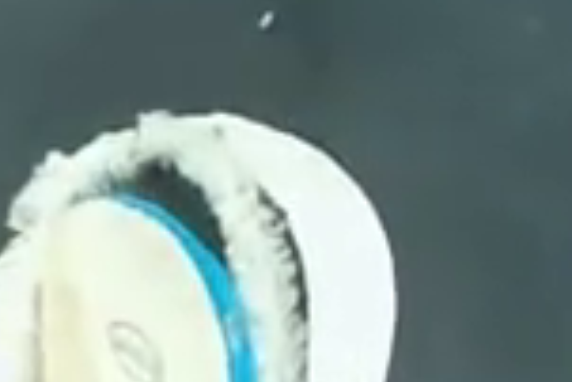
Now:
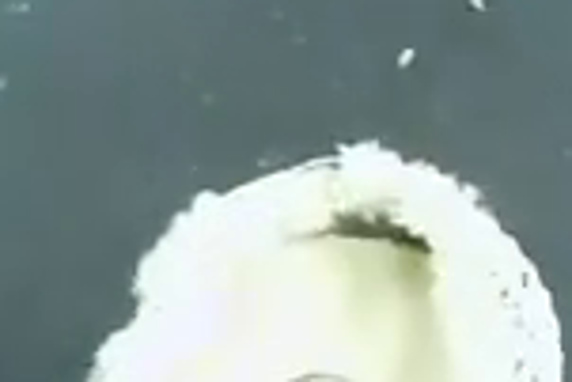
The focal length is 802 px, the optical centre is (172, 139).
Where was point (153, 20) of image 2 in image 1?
[77, 5]
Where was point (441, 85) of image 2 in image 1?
[305, 53]
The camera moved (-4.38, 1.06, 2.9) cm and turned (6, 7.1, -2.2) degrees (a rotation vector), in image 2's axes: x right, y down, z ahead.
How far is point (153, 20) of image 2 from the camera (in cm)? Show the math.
Match in image 1: (77, 5)
Lens distortion: small
Without the rotation = (77, 5) rotated by (-6, -7.1, 2.2) degrees = (-20, 83)
Shift in x = -20 - 153 = -173 px
Pixels from centre = -20 - 172 = -192 px
Depth = (focal length * move right - pixels from centre * move ahead) / shift = (802 * (-4.38) - (-192) * 2.9) / (-173) = (-3512.76 - (-556.8)) / (-173) = -2955.96 / (-173) = 17.1 cm
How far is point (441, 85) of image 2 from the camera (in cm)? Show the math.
Match in image 1: (305, 53)
Lens distortion: too large to triangulate
Estimated depth ≈ 14.7 cm
